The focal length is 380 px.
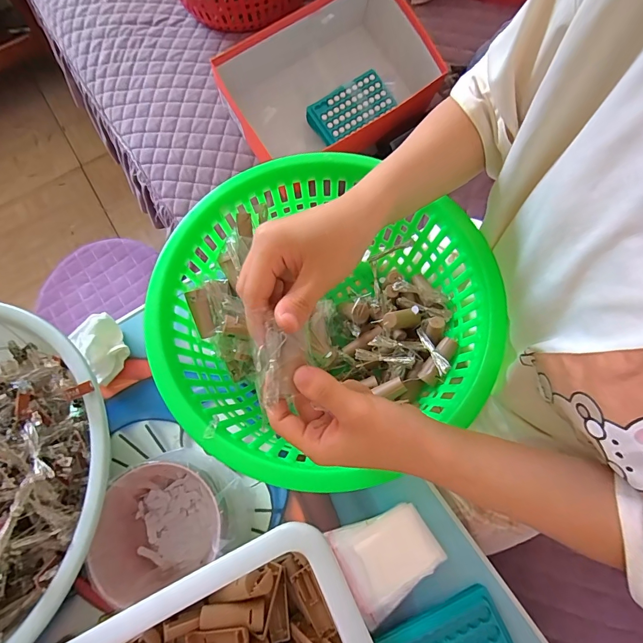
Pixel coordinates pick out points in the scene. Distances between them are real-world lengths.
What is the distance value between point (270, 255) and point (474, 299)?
0.227 metres

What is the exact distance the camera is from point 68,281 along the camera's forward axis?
791 millimetres

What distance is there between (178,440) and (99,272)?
529 millimetres

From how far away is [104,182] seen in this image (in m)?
1.152

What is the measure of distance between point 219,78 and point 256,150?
107mm

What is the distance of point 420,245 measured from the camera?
43.5 centimetres

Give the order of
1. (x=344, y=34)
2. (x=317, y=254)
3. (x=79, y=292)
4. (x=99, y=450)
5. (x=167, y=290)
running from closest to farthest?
(x=317, y=254) → (x=99, y=450) → (x=167, y=290) → (x=344, y=34) → (x=79, y=292)

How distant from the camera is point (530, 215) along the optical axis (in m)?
0.292

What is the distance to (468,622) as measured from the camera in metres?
0.351

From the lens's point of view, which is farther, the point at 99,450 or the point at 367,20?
the point at 367,20

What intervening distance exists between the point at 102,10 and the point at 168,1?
0.441 feet

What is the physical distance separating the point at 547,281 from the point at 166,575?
0.427m

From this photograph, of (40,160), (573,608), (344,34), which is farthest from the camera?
(40,160)

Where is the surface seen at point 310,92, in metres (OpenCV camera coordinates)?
(-0.019, -0.391, 0.649)

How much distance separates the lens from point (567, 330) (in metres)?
0.273

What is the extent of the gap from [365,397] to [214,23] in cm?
77.6

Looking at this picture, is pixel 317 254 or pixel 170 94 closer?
pixel 317 254

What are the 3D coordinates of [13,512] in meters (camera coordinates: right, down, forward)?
(-0.235, 0.146, 0.289)

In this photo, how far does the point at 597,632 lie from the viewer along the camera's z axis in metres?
0.413

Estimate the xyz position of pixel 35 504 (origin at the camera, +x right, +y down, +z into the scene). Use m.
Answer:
(-0.240, 0.154, 0.319)

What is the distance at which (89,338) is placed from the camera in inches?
16.85

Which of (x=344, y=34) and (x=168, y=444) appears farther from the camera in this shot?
(x=344, y=34)

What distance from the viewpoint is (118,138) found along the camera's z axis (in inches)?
27.01
